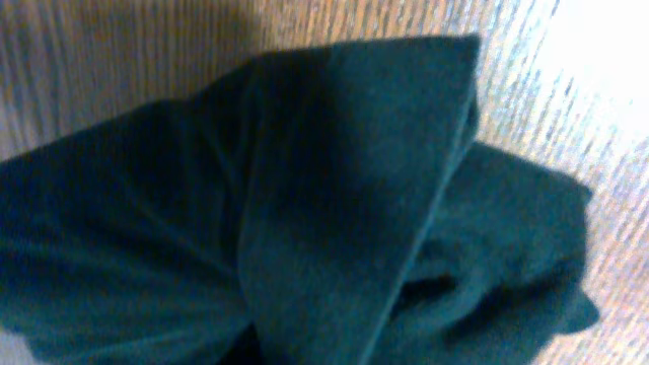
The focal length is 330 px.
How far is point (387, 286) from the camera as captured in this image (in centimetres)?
8.4

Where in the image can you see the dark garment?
[303,203]

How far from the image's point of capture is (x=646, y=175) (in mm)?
86

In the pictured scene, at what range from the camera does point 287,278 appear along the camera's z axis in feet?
0.286
